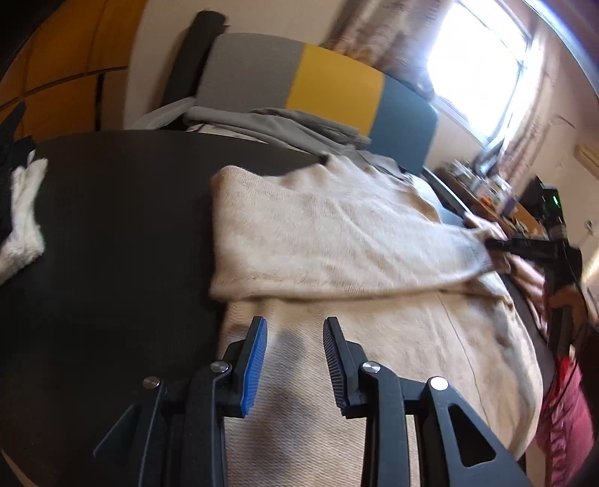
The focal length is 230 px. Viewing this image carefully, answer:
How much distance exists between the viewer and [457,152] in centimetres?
119.7

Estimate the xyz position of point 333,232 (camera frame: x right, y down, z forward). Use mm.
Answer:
(35, -25, 206)

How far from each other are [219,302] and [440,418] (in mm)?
148

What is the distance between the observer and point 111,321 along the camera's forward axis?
0.116 meters

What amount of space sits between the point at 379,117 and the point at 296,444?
111.2 centimetres

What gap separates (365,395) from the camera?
68 millimetres

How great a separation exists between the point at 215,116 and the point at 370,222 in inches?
27.48

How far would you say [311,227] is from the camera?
20.2 centimetres

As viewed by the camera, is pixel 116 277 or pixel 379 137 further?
pixel 379 137

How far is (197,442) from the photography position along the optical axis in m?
0.042

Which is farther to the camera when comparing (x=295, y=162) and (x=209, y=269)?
(x=295, y=162)

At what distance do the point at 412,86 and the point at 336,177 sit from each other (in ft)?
3.252

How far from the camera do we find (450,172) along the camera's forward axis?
47.95 inches

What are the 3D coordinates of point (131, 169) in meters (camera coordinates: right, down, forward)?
(-0.225, -0.125, 0.241)

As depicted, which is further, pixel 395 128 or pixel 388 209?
pixel 395 128

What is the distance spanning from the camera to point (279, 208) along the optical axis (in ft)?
0.676

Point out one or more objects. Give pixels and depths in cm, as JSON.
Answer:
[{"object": "dark round table", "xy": [112, 225], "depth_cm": 17.1}, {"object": "cream knit sweater", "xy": [337, 232], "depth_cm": 20.8}]

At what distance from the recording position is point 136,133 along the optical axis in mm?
327
